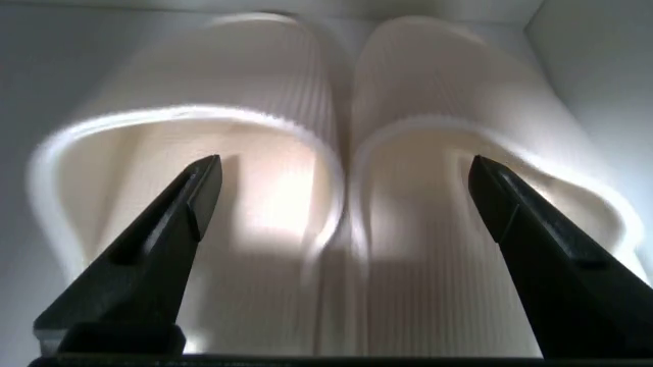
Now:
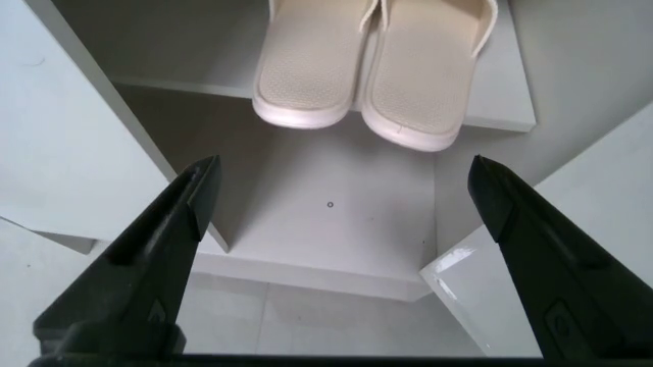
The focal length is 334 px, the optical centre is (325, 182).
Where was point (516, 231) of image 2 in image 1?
on the gripper
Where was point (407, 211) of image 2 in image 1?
out of view
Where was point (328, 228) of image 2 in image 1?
out of view
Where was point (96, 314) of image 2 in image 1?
on the gripper
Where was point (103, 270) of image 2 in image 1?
on the gripper
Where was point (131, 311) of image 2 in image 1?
on the gripper
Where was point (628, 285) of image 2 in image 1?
on the gripper
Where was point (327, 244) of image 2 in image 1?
out of view
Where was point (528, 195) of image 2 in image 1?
on the gripper
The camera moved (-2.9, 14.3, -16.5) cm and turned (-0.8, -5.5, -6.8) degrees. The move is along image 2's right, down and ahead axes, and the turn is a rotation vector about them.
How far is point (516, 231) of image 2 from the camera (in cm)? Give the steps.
Same point in image 1: it moves with the camera, so can't triangulate
Depth by eye ~ 9.4 cm
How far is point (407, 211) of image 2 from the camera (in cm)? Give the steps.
Same point in image 1: out of view, so can't triangulate
Depth by eye ~ 40.6 cm
